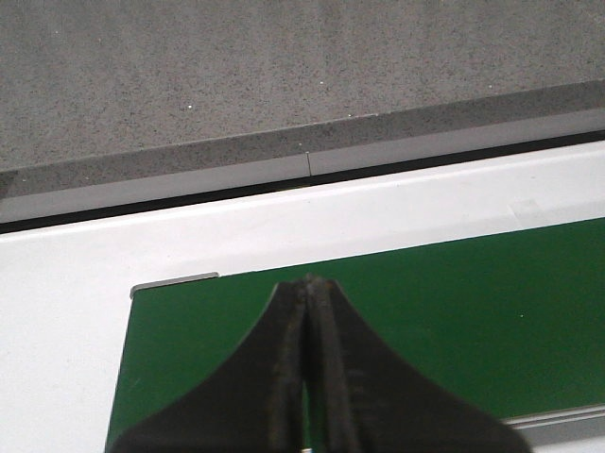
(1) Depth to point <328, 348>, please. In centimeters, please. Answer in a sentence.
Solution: Its depth is about 8.4 cm.
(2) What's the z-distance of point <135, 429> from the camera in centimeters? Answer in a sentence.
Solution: The depth is 6.0 cm.
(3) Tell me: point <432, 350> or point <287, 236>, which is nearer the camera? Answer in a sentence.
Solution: That would be point <432, 350>.
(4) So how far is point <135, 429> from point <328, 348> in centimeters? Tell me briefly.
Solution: Roughly 3.5 cm.
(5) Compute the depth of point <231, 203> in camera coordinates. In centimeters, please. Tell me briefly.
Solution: About 57.1 cm from the camera.
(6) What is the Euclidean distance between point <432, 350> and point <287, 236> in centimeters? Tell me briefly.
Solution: Straight line: 22.5 cm.
